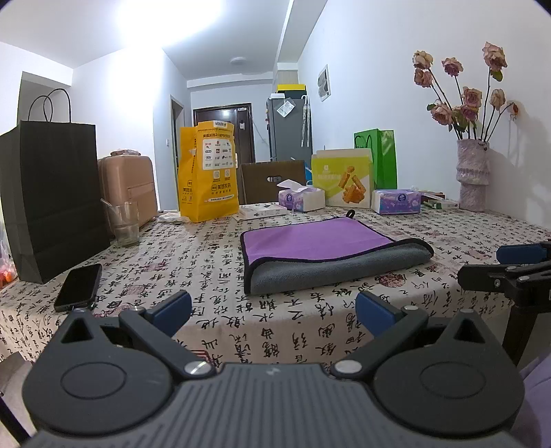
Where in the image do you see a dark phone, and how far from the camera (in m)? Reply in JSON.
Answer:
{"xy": [78, 287], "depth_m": 0.325}

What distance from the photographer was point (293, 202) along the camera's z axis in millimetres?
826

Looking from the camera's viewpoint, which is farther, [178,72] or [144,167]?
[178,72]

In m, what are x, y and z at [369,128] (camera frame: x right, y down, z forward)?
(0.685, -0.729, 1.663)

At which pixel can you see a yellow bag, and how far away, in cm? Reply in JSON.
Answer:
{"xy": [208, 172], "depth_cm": 74.8}

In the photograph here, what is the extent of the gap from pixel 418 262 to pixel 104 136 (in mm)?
3458

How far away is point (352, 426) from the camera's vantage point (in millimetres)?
38

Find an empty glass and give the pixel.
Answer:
(123, 224)

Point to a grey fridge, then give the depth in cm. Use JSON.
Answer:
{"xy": [289, 128], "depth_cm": 331.8}

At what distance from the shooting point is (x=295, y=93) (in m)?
3.272

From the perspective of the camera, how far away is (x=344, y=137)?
7.144 ft

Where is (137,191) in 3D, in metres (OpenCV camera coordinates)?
(-0.422, -0.118, 0.713)

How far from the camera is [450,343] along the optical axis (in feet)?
0.194

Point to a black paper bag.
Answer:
(52, 196)

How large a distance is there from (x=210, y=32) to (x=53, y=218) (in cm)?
336.4

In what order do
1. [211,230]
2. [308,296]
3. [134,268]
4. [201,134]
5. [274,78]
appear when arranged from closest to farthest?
1. [308,296]
2. [134,268]
3. [211,230]
4. [201,134]
5. [274,78]

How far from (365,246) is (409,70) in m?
1.158

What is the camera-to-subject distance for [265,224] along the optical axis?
27.21 inches

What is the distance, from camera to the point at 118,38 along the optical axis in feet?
6.817

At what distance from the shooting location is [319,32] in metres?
2.241

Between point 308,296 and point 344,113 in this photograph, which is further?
point 344,113

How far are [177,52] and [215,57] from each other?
26.50 inches

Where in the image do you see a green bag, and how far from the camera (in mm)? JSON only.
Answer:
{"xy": [379, 159], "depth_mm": 822}
